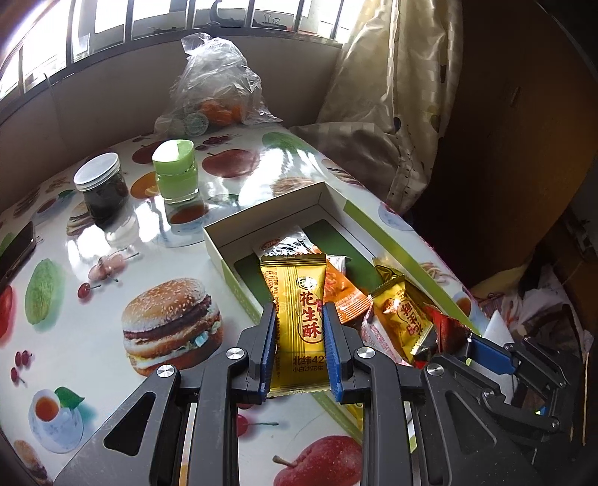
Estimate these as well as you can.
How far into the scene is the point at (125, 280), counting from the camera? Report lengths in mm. 177 millimetres.
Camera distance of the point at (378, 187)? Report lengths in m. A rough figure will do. 0.58 metres.
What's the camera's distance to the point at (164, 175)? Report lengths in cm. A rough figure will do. 22 centimetres.
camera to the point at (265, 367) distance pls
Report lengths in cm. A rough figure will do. 7 centimetres.
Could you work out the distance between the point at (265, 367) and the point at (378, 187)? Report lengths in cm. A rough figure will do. 59 centimetres.
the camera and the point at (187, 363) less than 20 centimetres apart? Yes.
